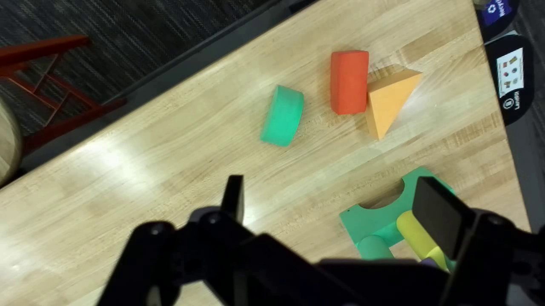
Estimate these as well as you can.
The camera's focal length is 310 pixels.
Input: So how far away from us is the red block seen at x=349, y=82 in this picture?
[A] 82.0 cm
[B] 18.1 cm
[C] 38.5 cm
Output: C
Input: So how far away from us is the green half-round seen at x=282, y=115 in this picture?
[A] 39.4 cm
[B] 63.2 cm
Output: A
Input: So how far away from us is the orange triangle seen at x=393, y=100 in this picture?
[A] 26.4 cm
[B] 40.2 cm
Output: B
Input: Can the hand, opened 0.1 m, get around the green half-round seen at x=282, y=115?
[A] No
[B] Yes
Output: B
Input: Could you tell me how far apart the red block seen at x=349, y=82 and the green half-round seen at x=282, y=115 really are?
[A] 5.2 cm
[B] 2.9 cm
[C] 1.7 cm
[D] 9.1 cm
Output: D
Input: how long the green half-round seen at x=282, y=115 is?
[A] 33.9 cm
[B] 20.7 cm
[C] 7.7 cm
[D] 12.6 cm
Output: C
